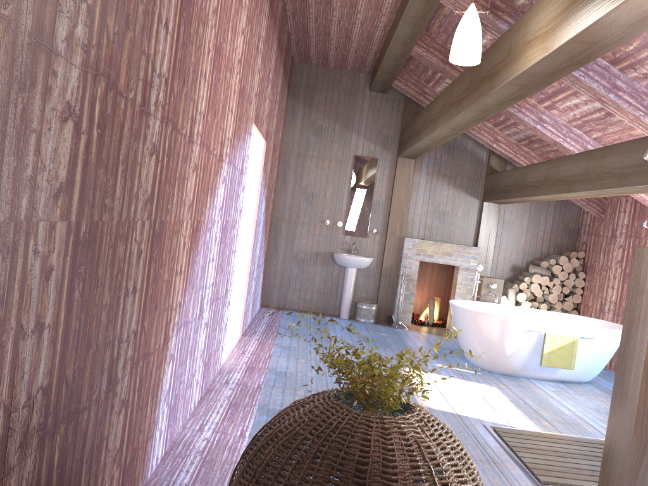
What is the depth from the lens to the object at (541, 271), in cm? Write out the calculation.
Edge pixels: (528, 267), (551, 274)
Real span across the view ≈ 34.2 cm
Apparent span = sqrt((551 - 528)^2 + (274 - 267)^2) = 24 px
Focal length ≈ 560 px
Depth = focal length * real span / apparent span = 560 * 34.2 / 24 = 798.0 cm
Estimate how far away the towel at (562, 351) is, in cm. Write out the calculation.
Edge pixels: (542, 349), (576, 353)
Real span across the view ≈ 35.5 cm
Apparent span = sqrt((576 - 542)^2 + (353 - 349)^2) = 34 px
Depth = focal length * real span / apparent span = 560 * 35.5 / 34 = 584.7 cm
